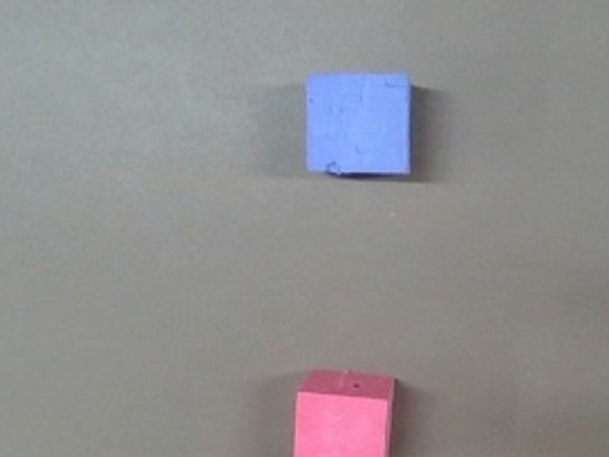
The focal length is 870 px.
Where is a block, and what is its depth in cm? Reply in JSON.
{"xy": [357, 108], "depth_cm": 52.4}
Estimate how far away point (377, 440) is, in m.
0.57
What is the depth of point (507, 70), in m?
0.57
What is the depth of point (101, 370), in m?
0.63
